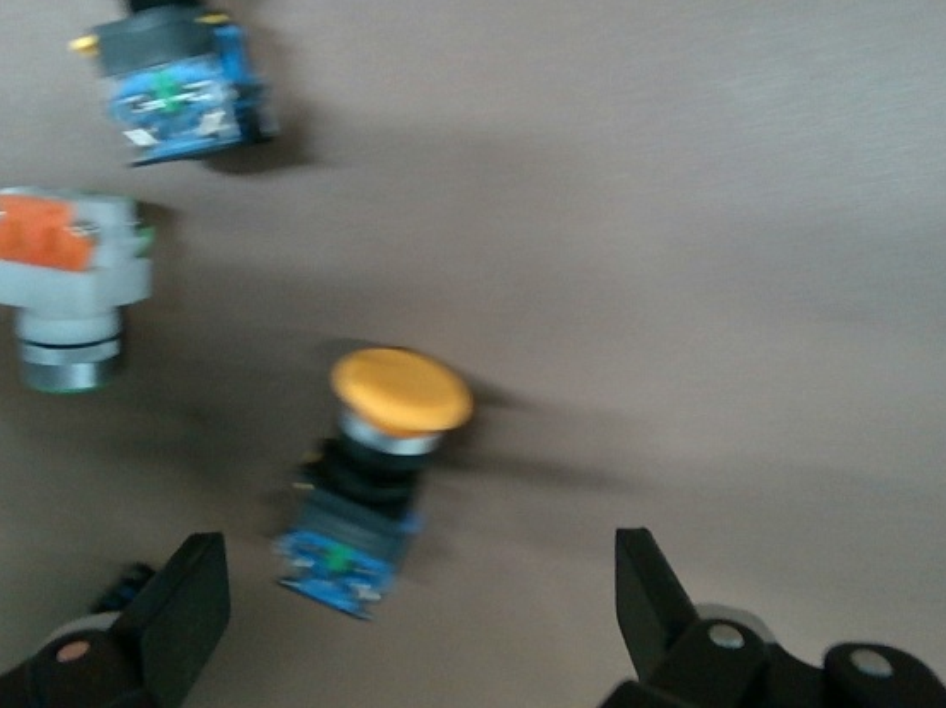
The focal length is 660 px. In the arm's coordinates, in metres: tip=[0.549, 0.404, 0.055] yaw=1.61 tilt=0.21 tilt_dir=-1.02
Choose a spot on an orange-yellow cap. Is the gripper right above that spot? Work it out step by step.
Orange-yellow cap: at (402, 389)
Spot straight below the gripper: (460, 447)
Error right in the picture ≈ -0.013 m
Error up in the picture ≈ 0.028 m
Picture right, in the arm's axes = (cos(yaw), sin(yaw)) = (cos(1.61), sin(1.61)) = (-0.039, 0.999)
Picture up, in the arm's axes = (-sin(yaw), cos(yaw)) = (-0.999, -0.039)
Move = error right × picture right + error up × picture up = -0.013 × (-0.039, 0.999) + 0.028 × (-0.999, -0.039) = (-0.027, -0.014) m
Goal = tip + move = (0.549, 0.404) + (-0.027, -0.014) = (0.522, 0.390) m
Distance to move = √((-0.027)² + (-0.014)²) = 0.030 m
Lined up (within 0.02 m)? 0.030 ≥ 0.02, so no
